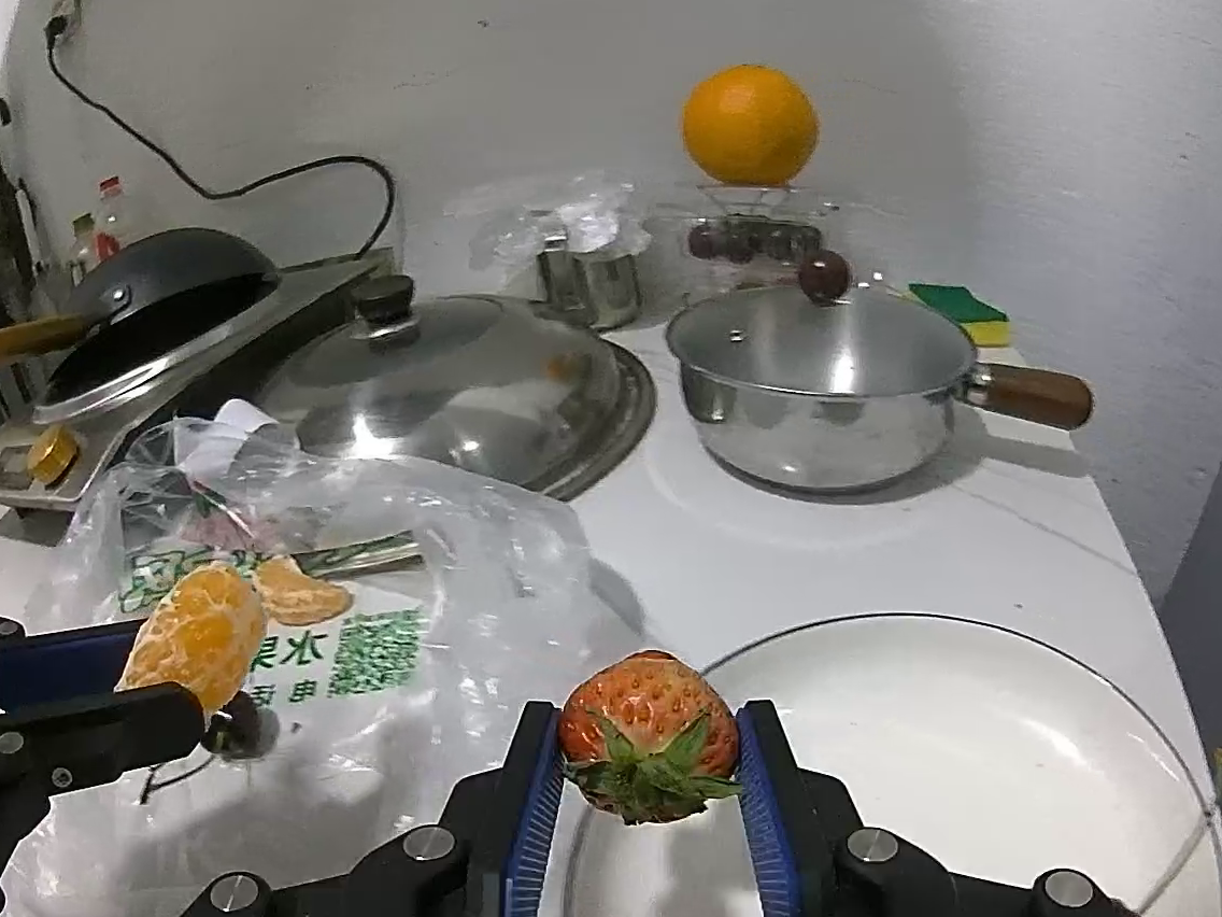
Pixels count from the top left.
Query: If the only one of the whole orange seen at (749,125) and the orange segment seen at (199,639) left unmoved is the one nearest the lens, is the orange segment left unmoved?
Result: yes
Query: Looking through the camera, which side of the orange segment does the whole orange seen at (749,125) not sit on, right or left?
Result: left
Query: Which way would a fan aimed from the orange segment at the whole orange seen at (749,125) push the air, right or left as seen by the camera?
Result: right
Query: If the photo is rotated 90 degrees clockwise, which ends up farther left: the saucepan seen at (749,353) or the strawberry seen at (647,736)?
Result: the strawberry
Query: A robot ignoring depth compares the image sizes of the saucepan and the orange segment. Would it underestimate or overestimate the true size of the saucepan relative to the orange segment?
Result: underestimate
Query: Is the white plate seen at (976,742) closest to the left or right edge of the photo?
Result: right
